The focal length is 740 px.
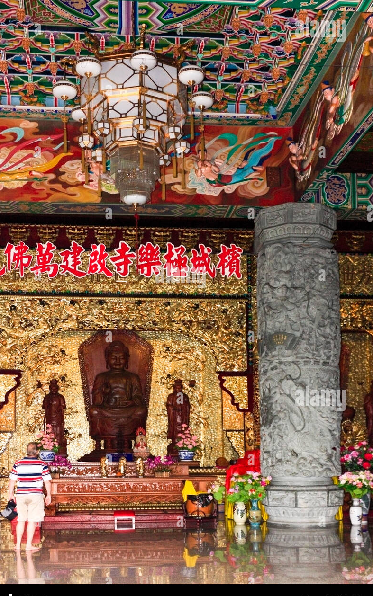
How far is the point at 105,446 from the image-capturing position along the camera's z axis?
38.1ft

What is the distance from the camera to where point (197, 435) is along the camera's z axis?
11784 mm

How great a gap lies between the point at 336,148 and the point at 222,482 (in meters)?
5.11

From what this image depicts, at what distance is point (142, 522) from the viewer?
375 inches

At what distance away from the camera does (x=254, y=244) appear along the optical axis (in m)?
9.77

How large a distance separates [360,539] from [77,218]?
6.34 metres

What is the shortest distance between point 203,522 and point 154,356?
3.81m

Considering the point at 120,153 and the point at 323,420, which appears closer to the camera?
the point at 120,153

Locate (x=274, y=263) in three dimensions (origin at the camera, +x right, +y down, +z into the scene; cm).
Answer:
(108, -43, 913)

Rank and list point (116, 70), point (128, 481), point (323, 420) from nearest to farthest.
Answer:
point (116, 70) < point (323, 420) < point (128, 481)

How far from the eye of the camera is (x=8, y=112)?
8881mm

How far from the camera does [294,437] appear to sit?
8620 mm

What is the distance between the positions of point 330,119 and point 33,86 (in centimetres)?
315

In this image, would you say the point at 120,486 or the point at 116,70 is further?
the point at 120,486

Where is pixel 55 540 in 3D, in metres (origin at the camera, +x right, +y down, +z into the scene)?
(-1.42, 2.63, 7.97)

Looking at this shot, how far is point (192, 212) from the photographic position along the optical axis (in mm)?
9618

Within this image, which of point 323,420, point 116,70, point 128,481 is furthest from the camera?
point 128,481

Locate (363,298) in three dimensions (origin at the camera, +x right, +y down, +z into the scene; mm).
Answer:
(2867, 8, 11960)

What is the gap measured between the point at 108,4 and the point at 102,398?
21.9 feet

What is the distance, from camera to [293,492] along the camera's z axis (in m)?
8.39

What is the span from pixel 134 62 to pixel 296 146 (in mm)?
3087

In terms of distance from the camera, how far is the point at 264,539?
7.71 metres
